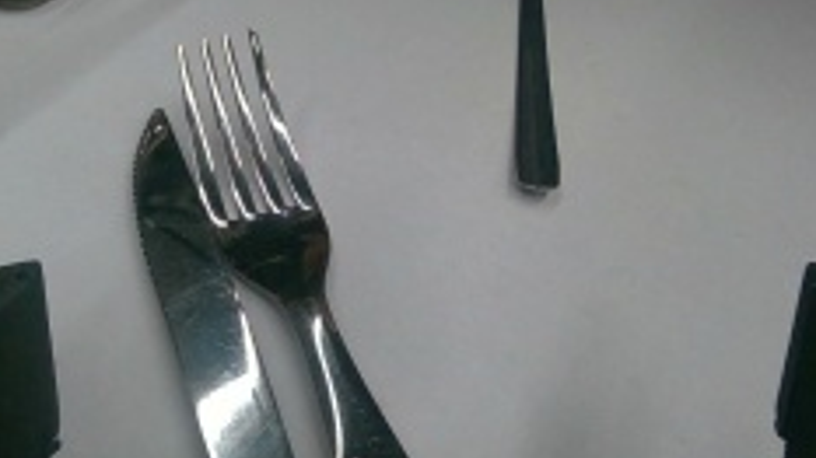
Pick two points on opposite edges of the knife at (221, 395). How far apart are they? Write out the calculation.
Physical size ≈ 1.4 cm
Opposite edges: (193, 406), (266, 379)
Apparent size = √((266 − 193)² + (406 − 379)²) = 78 px
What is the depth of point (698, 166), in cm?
19.3
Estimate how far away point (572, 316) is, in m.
0.160
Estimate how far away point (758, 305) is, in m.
0.166
